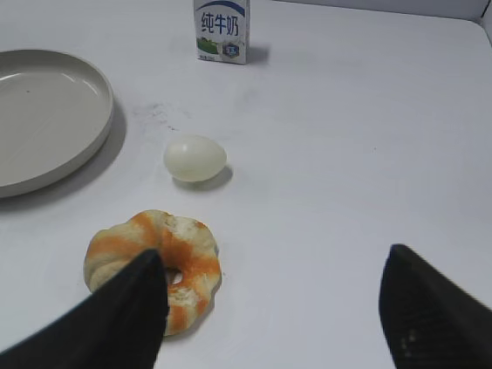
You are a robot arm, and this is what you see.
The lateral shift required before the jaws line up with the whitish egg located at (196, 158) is 69 millimeters to the left.
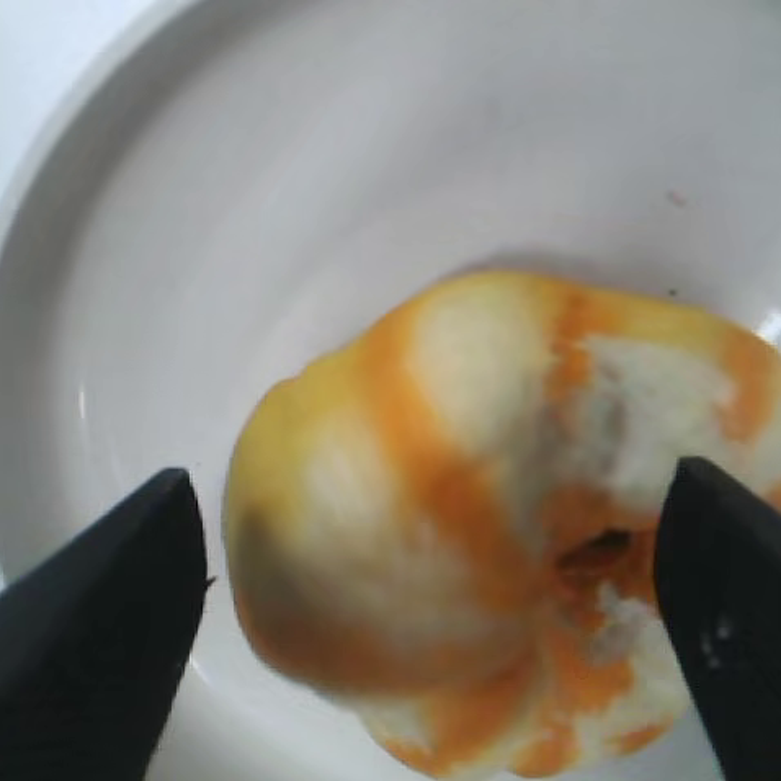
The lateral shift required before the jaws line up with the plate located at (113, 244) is 59 millimeters to the left.
